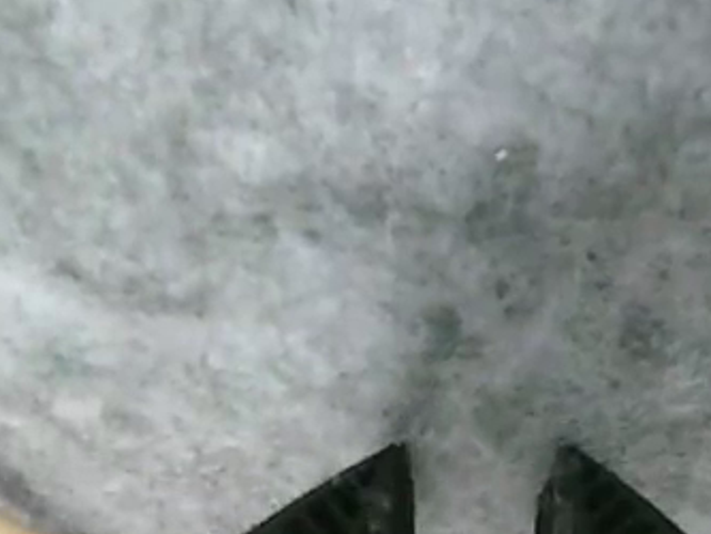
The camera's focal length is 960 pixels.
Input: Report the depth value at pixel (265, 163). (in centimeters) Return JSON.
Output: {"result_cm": 10.3}
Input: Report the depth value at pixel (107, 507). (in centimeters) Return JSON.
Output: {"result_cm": 12.8}
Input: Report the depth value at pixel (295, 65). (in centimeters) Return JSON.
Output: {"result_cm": 9.9}
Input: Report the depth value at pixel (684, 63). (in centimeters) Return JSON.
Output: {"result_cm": 9.1}
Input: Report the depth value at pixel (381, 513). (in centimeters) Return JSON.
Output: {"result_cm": 10.5}
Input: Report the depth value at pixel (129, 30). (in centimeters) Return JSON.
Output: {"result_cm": 10.0}
